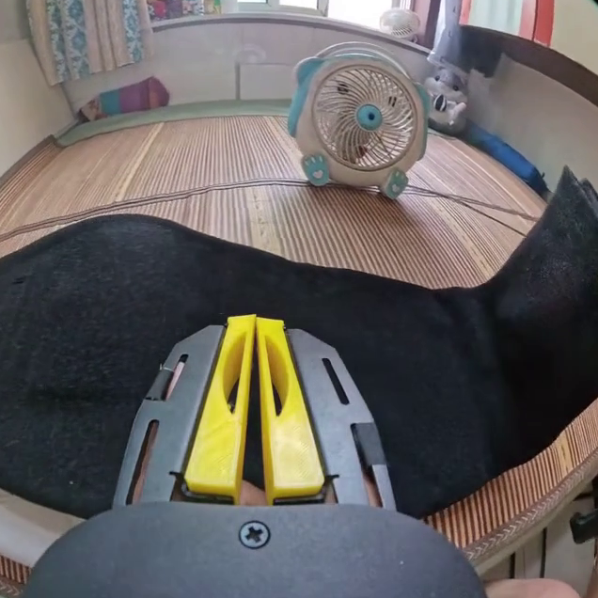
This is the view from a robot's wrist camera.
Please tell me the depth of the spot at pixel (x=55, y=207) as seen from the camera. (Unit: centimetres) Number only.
50.6
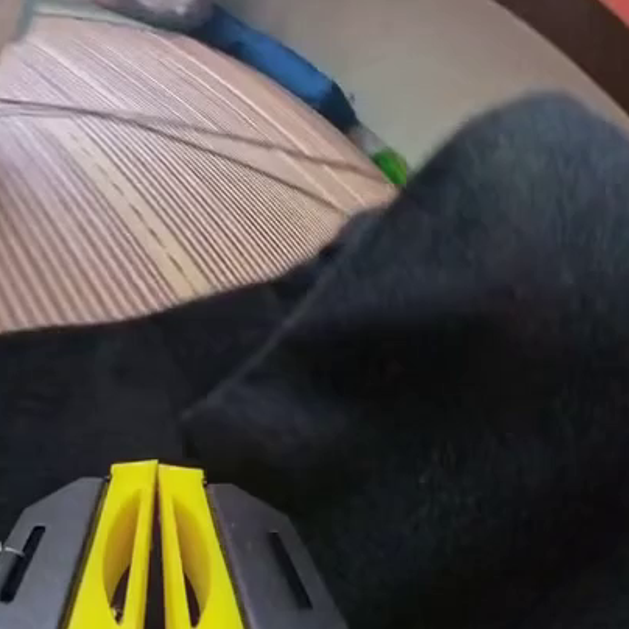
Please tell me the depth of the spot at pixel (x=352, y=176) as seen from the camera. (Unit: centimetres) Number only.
103.5
